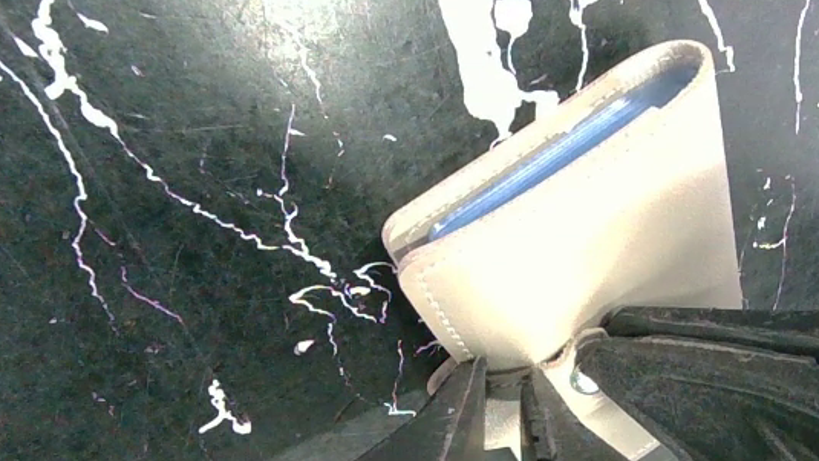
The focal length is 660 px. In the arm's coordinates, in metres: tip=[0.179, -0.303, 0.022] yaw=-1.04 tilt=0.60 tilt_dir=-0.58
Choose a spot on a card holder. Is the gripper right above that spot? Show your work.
Card holder: pixel (590, 225)
Where the gripper would land: (496, 371)
Offset right in the picture ~ 0.018 m
Offset up in the picture ~ 0.036 m
Picture right, in the arm's axes = (cos(yaw), sin(yaw)) = (cos(-1.04), sin(-1.04)) = (0.506, -0.862)
Picture up, in the arm's axes = (-sin(yaw), cos(yaw)) = (0.862, 0.506)
Move = offset right * picture right + offset up * picture up = 0.018 * (0.506, -0.862) + 0.036 * (0.862, 0.506) = (0.040, 0.003) m
New position = tip + move = (0.179, -0.303) + (0.040, 0.003) = (0.219, -0.300) m
Length of the move = sqrt(0.040**2 + 0.003**2) = 0.040 m
Lined up (within 0.02 m)? 0.040 >= 0.02, so no
